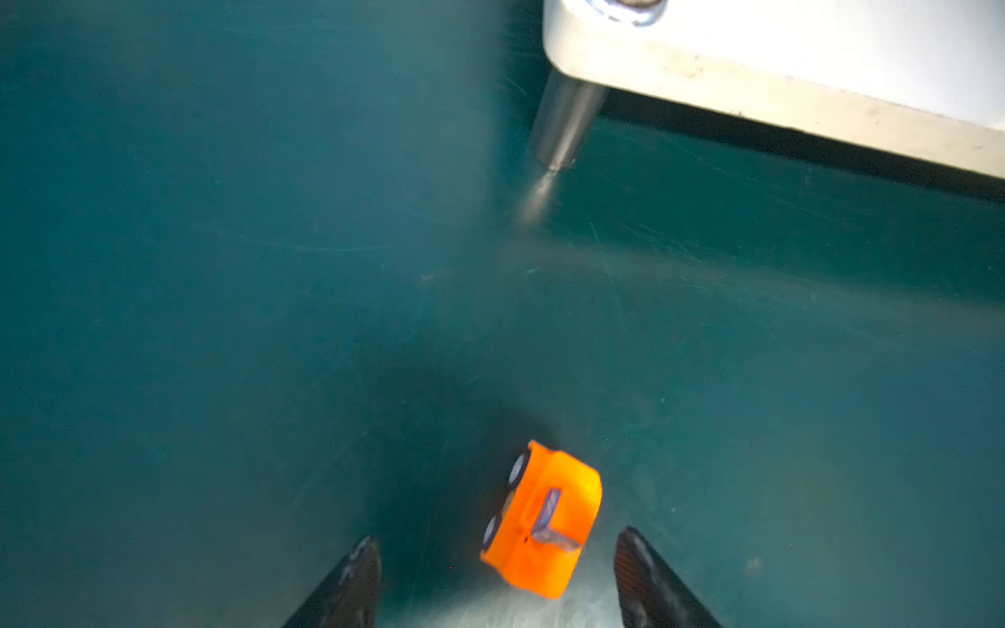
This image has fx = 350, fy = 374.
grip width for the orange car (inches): 1
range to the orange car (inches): 4
